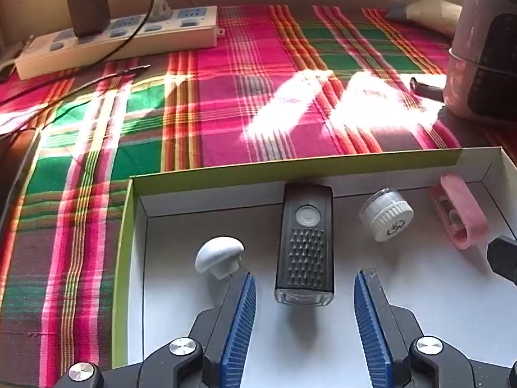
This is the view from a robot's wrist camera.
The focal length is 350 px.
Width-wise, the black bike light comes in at 27 mm.
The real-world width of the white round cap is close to 26 mm.
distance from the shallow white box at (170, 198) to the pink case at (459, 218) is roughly 173 mm
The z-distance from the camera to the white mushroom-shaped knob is 157 mm.
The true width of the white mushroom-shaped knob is 22 mm.
